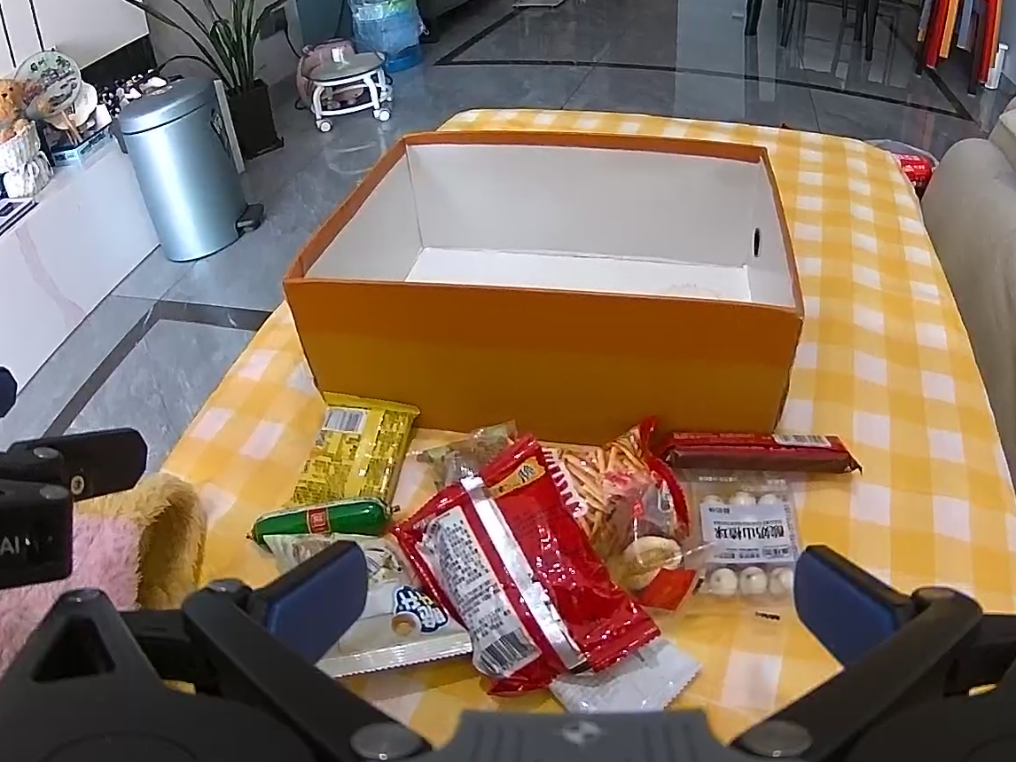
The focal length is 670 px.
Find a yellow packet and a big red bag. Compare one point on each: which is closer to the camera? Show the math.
Yellow packet: pixel (359, 448), depth ~ 39.2 cm
Big red bag: pixel (502, 547), depth ~ 30.0 cm
Comparison: 30.0 < 39.2
Closer: big red bag
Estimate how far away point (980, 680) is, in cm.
7.5
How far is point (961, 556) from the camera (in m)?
0.338
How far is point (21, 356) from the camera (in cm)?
105.3
